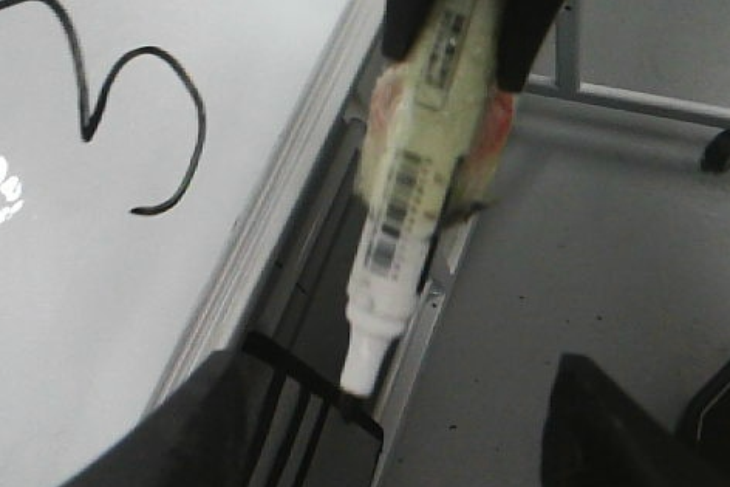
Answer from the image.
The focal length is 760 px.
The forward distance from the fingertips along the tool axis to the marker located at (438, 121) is 3.6 centimeters.
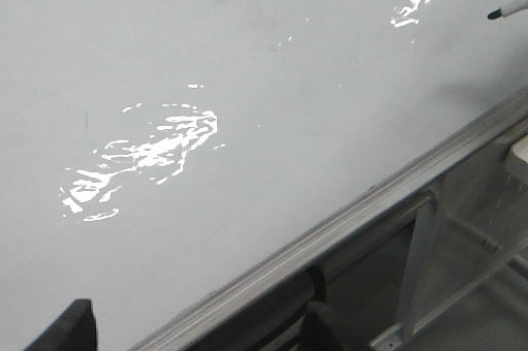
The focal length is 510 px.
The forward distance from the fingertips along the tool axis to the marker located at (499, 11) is 22.5 centimeters.
